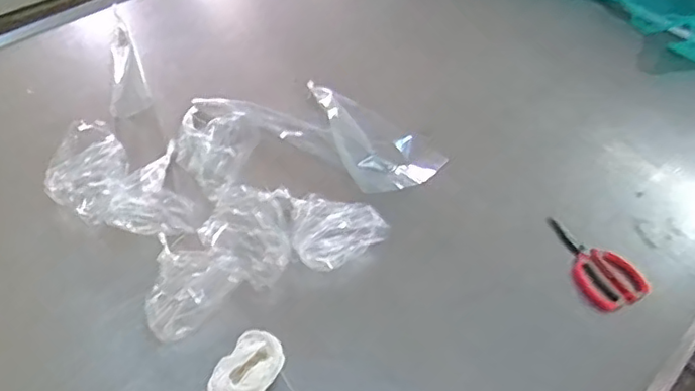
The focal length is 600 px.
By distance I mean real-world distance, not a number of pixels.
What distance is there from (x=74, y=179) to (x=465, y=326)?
1.810 ft

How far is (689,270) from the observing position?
874mm

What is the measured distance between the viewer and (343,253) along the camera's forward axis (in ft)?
2.578

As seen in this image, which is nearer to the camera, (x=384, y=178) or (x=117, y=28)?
(x=384, y=178)

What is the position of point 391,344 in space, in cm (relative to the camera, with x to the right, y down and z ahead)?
(5.1, 18.2, 76.7)

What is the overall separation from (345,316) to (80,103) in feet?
1.991

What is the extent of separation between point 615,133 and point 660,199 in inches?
6.07

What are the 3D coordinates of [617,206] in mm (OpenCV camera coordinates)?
(387, 14, 927)

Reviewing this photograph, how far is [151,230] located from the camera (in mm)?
741

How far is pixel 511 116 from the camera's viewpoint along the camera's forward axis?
1.112m

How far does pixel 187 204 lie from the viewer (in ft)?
2.436

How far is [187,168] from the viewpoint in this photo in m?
0.861

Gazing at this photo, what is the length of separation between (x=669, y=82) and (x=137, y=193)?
945 mm

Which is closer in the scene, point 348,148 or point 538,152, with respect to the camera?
point 348,148

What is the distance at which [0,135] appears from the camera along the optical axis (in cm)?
89.7

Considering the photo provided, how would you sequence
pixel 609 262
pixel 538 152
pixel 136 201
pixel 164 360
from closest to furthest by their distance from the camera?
1. pixel 164 360
2. pixel 136 201
3. pixel 609 262
4. pixel 538 152

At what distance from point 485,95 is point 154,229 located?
0.689 metres

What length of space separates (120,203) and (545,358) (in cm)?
56.4

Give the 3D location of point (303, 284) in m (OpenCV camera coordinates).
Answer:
(-0.058, 0.113, 0.776)

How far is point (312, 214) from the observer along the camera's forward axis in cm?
80.2

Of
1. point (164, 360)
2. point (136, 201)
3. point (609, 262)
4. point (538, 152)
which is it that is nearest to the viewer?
point (164, 360)

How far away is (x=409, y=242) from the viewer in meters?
0.842

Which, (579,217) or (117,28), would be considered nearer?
(579,217)
